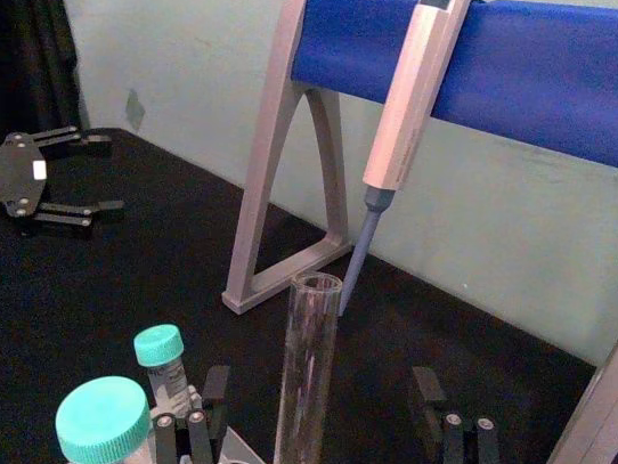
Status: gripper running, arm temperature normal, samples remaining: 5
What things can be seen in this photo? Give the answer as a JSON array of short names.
["clear glass tube", "pipette", "pipette stand", "large tube with teal cap", "small tube with teal cap", "robot grippers", "black table covering", "pale wall"]
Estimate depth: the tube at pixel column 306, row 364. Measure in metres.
about 0.153 metres
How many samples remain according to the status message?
The status message says 5 samples remain.
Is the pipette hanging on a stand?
Yes, it is.
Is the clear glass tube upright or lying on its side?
The clear glass tube is standing upright.
